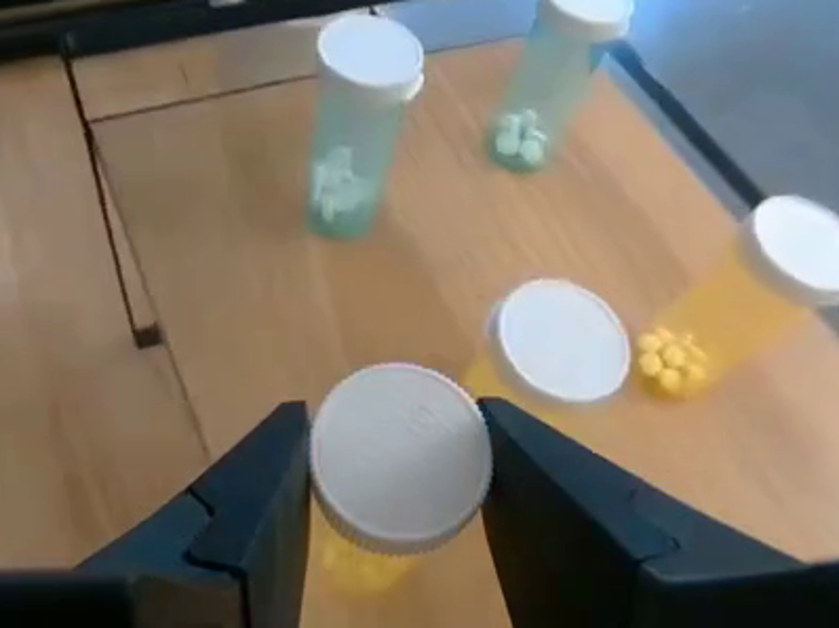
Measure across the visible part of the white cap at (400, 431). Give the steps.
Actual size ≈ 2.7 cm
Edges: (400, 363), (400, 553)
Size in pixels = 553 − 363 = 190 px
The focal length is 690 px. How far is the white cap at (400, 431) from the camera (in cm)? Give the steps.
Depth = focal length × actual size / size in pixels = 690 × 2.7 / 190 = 9.8 cm
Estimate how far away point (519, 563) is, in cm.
8.5
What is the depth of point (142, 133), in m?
0.224
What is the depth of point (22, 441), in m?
0.313
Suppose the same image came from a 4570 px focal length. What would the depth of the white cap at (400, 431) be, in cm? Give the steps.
Depth = focal length × actual size / size in pixels = 4570 × 2.7 / 190 = 64.9 cm
